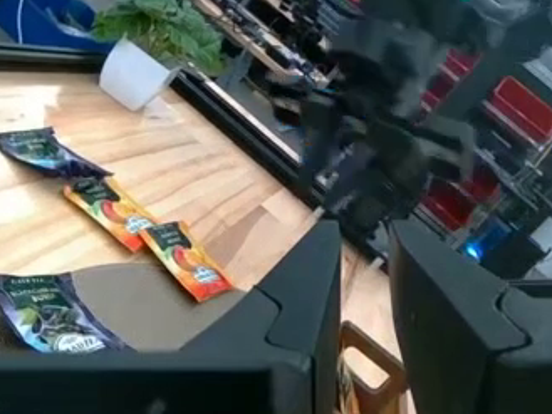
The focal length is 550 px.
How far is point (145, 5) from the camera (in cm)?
57.2
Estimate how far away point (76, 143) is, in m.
0.483
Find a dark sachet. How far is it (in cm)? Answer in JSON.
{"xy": [34, 148], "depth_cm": 43.0}
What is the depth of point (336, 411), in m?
0.335
